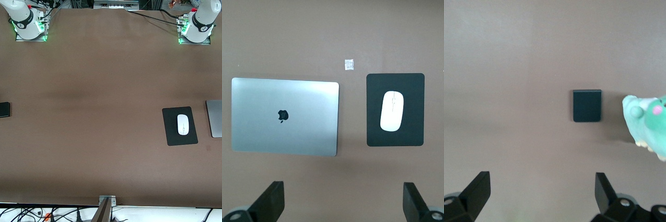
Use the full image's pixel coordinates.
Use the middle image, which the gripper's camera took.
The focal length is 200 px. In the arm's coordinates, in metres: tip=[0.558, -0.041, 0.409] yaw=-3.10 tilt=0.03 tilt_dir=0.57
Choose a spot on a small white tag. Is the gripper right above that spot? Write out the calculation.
Small white tag: pixel (349, 64)
Spot straight below the gripper: (357, 117)
Gap right in the picture ≈ -0.018 m
Gap up in the picture ≈ 0.148 m
Picture right, in the arm's axes = (cos(yaw), sin(yaw)) = (cos(-3.10), sin(-3.10)) = (-0.999, -0.042)
Picture up, in the arm's axes = (-sin(yaw), cos(yaw)) = (0.042, -0.999)
Move = gap right × picture right + gap up × picture up = -0.018 × (-0.999, -0.042) + 0.148 × (0.042, -0.999) = (0.024, -0.147) m
New position = tip + move = (0.558, -0.041) + (0.024, -0.147) = (0.582, -0.188) m
Length of the move = √(0.024² + (-0.147)²) = 0.149 m
Lined up (within 0.02 m)? 0.149 ≥ 0.02, so no
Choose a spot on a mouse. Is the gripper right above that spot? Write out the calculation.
Mouse: pixel (392, 110)
Spot straight below the gripper: (357, 117)
Gap right in the picture ≈ 0.100 m
Gap up in the picture ≈ 0.017 m
Picture right, in the arm's axes = (cos(yaw), sin(yaw)) = (cos(-3.10), sin(-3.10)) = (-0.999, -0.042)
Picture up, in the arm's axes = (-sin(yaw), cos(yaw)) = (0.042, -0.999)
Move = gap right × picture right + gap up × picture up = 0.100 × (-0.999, -0.042) + 0.017 × (0.042, -0.999) = (-0.099, -0.021) m
New position = tip + move = (0.558, -0.041) + (-0.099, -0.021) = (0.459, -0.062) m
Length of the move = √((-0.099)² + (-0.021)²) = 0.101 m
Lined up (within 0.02 m)? 0.101 ≥ 0.02, so no
